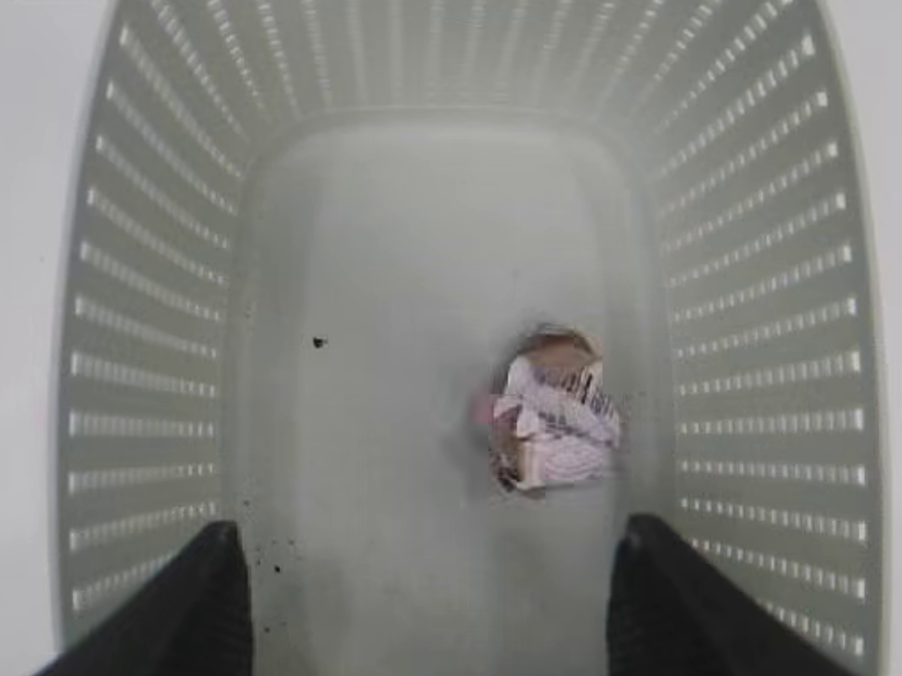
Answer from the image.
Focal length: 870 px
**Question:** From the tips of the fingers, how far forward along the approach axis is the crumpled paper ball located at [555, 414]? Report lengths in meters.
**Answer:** 0.109 meters.

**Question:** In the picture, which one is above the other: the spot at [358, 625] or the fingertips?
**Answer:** The fingertips.

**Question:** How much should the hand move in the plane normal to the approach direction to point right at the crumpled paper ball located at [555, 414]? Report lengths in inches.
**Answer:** 1.5 inches right, 1.5 inches down.

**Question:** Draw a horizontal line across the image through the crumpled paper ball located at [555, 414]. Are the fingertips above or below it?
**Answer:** Below.

